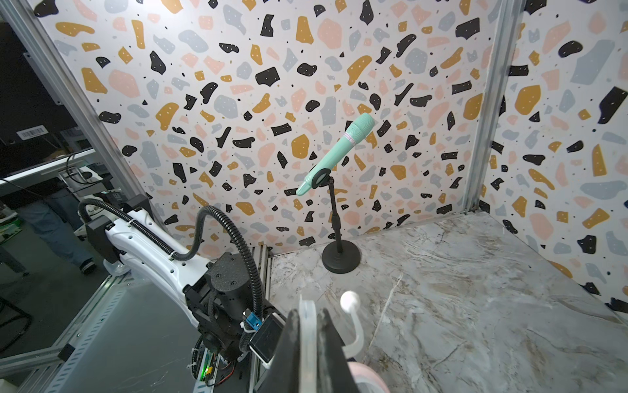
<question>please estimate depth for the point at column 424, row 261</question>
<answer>60.2 centimetres</answer>
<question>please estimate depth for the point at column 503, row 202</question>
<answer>65.4 centimetres</answer>
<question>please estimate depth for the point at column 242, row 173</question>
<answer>65.4 centimetres</answer>
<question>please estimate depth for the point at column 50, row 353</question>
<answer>55.9 centimetres</answer>
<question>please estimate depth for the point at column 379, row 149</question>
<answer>66.2 centimetres</answer>
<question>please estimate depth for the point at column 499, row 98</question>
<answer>58.8 centimetres</answer>
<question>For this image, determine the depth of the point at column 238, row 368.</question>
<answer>46.6 centimetres</answer>
